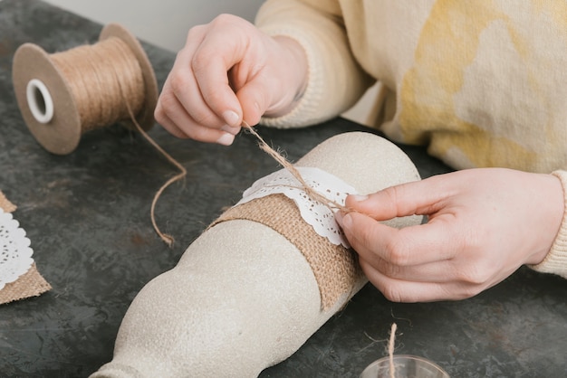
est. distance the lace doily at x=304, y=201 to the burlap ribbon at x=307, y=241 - 0.03 metres
